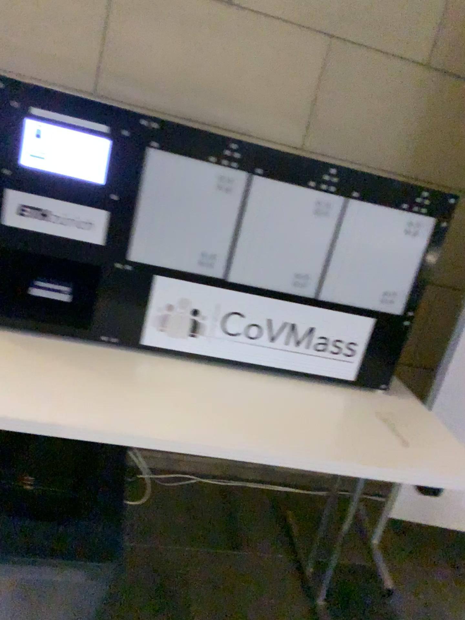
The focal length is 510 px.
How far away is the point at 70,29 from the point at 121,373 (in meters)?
1.26

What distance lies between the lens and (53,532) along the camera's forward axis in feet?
3.62

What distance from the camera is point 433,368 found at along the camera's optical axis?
6.88ft

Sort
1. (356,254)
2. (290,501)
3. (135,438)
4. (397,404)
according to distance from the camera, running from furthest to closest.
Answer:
1. (290,501)
2. (397,404)
3. (356,254)
4. (135,438)

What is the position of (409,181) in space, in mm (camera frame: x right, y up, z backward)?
(696, 477, -2010)

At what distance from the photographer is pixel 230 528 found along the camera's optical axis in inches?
68.7

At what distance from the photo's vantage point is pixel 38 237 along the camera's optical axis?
1.08m

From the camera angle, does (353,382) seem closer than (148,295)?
No

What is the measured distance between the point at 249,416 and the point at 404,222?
578 millimetres

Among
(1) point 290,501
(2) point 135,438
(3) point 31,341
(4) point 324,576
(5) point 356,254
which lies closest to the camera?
(2) point 135,438

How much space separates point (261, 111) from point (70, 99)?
1.00 meters

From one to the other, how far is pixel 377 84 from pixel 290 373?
4.02ft

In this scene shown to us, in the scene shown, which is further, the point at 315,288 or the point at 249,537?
the point at 249,537

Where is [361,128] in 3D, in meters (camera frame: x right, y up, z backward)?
(0.49, 0.66, -1.93)

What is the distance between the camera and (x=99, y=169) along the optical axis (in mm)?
1049

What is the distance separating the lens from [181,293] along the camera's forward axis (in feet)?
3.79

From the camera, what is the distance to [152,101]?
1.80 metres

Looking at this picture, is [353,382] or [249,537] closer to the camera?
[353,382]

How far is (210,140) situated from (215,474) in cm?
134

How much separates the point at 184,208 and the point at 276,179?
8.3 inches

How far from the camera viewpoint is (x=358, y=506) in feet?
6.12

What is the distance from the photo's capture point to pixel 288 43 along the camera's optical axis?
1.80 m

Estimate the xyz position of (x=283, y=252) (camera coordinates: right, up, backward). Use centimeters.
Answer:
(12, 12, -117)
